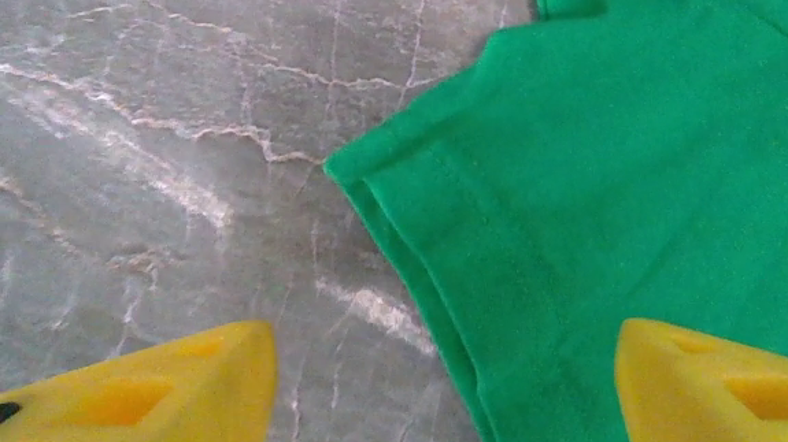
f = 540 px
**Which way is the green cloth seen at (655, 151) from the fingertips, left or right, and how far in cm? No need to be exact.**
right: 5

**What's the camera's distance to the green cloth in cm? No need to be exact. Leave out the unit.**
13

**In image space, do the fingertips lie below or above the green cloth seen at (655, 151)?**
below

